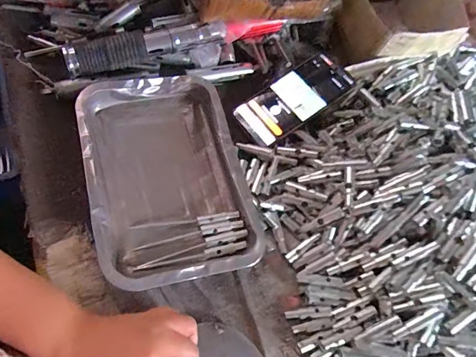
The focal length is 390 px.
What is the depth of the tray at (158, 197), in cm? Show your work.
Endpoints: (140, 77), (186, 282)
Actual size ≈ 24.9 cm
Size in pixels = √((186 − 140)² + (282 − 77)²) = 210 px
Depth = focal length × actual size ÷ size in pixels = 390 × 24.9 ÷ 210 = 46.2 cm
